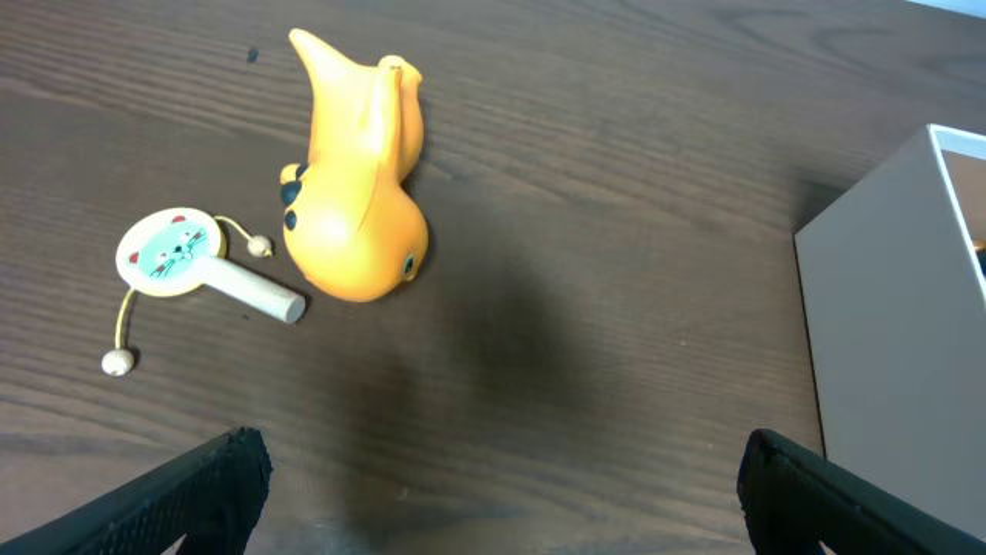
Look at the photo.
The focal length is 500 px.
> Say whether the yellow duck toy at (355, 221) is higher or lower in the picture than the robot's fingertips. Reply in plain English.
The yellow duck toy at (355, 221) is higher in the picture.
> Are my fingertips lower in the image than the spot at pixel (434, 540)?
No.
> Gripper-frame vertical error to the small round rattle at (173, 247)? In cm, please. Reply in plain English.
In the tool frame, the vertical correction needed to align with the small round rattle at (173, 247) is 3 cm down.
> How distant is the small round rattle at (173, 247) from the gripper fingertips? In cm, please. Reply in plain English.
The distance separating the small round rattle at (173, 247) from the fingertips is 24 cm.
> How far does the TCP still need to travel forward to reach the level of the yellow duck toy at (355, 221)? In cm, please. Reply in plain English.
The approach depth from the fingertips to the yellow duck toy is about 13 cm.
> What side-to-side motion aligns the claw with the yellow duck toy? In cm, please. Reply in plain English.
The lateral offset of the yellow duck toy from the gripper fingertips is 6 cm to the left.
